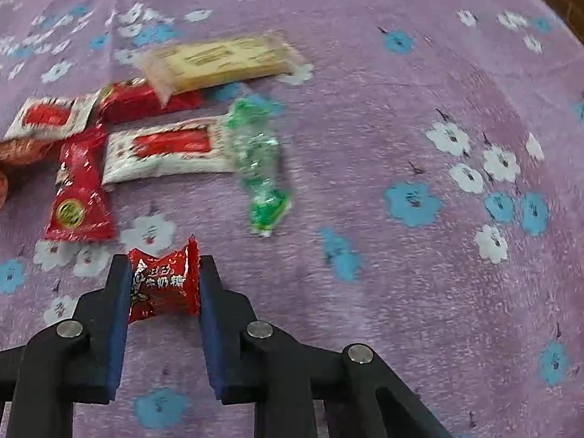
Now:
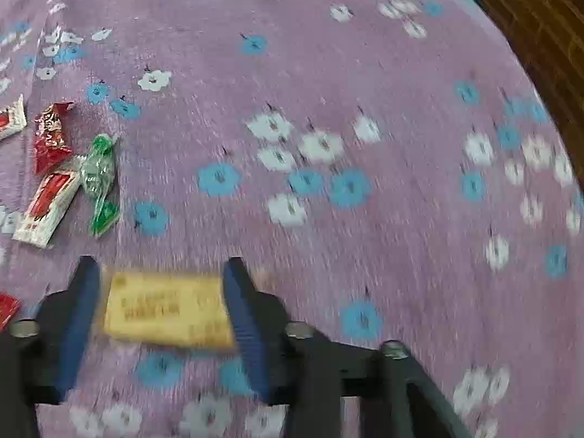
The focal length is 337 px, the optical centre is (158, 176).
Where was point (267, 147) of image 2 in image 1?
[455, 163]
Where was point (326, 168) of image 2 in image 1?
[512, 190]
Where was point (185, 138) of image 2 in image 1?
[358, 146]
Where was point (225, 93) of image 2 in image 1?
[389, 92]
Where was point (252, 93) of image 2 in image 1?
[418, 96]
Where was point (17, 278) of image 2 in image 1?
hidden
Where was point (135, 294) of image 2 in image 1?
hidden
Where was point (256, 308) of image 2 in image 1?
on the gripper
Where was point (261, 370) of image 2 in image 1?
on the gripper
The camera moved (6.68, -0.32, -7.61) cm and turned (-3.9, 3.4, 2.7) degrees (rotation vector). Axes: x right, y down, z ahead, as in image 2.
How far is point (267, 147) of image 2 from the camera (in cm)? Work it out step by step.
Match in image 1: (455, 163)
Lens distortion: too large to triangulate
Depth by eye ≈ 19.6 cm
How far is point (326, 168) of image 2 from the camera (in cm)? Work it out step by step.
Match in image 1: (512, 190)
Lens distortion: too large to triangulate
Depth by eye ≈ 17.8 cm
